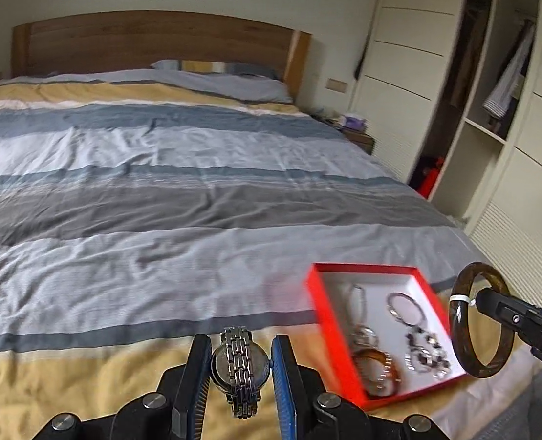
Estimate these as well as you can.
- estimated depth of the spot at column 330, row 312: 344 millimetres
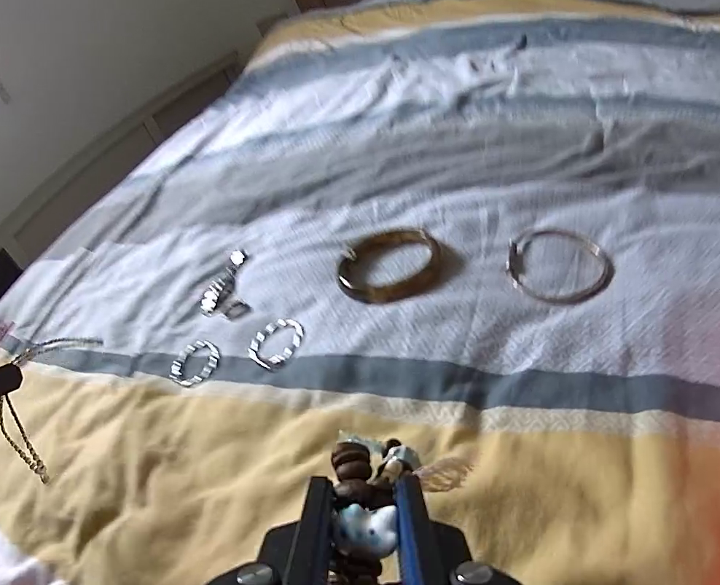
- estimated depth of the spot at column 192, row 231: 501 millimetres
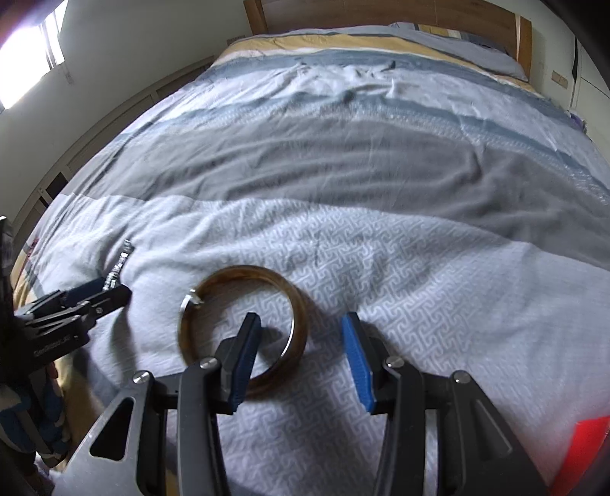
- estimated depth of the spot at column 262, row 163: 209 millimetres
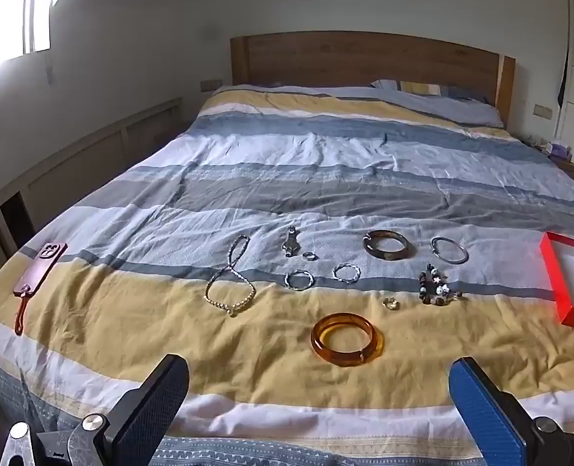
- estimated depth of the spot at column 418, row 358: 287 millimetres
